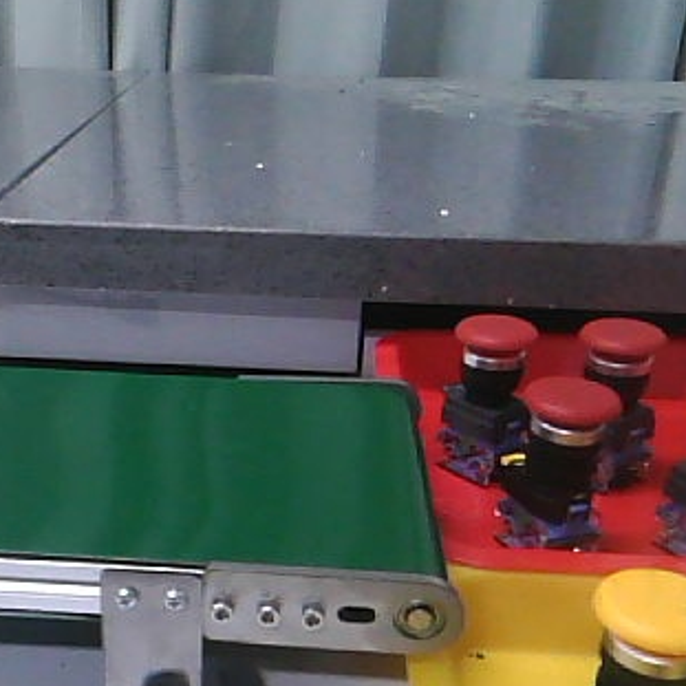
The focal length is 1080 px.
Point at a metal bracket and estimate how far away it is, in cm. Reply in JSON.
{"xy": [155, 607], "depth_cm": 34.7}
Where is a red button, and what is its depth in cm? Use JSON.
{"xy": [565, 402], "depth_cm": 43.3}
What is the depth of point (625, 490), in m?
0.520
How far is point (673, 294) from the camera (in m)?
0.583
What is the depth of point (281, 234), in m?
0.597
